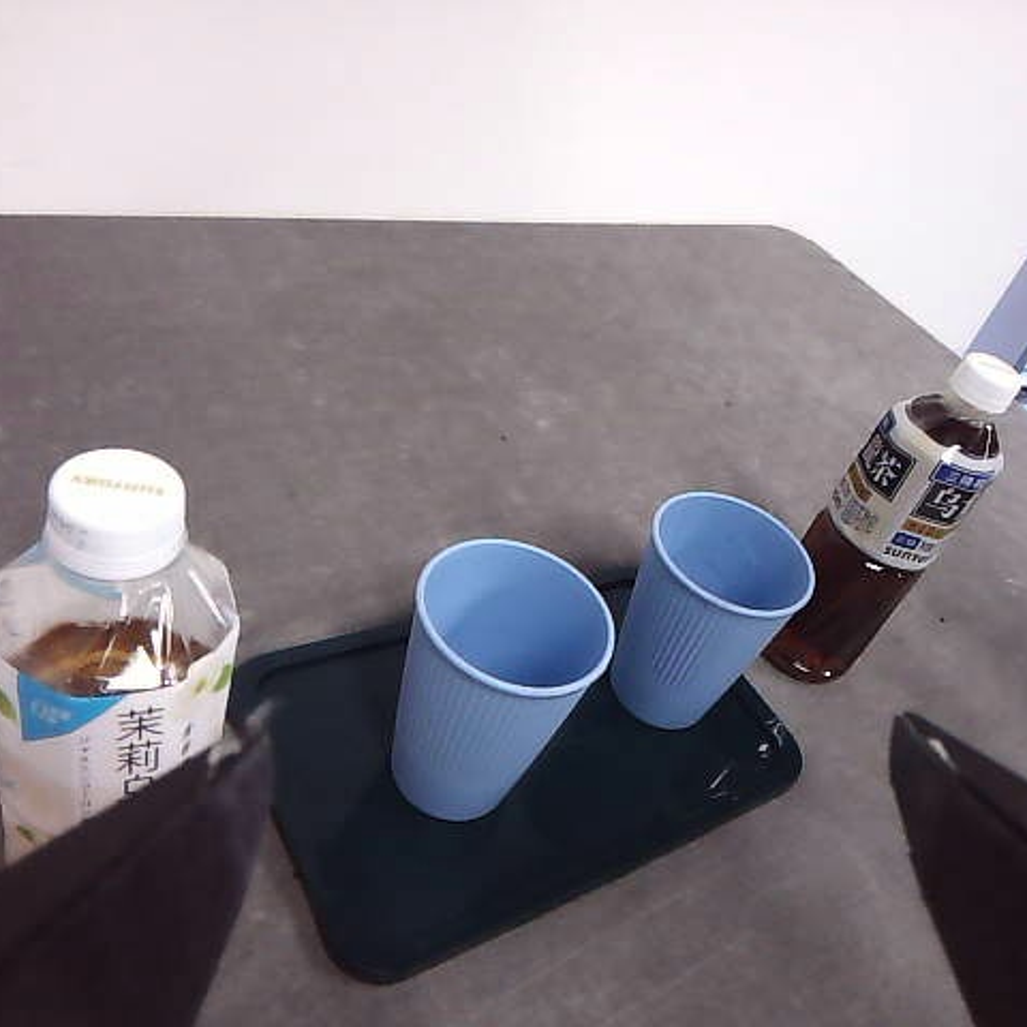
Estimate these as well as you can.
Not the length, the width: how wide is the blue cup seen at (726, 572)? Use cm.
Approximately 7.1 centimeters.
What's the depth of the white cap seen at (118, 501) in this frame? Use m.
Its depth is about 0.233 meters.
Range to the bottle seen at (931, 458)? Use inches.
It's roughly 18.8 inches from the lens.
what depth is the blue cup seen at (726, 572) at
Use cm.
Somewhere near 51.0 centimeters.
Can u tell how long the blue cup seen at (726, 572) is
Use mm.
around 121 millimeters
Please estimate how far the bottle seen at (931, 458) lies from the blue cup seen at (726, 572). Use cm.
~11.6 centimeters
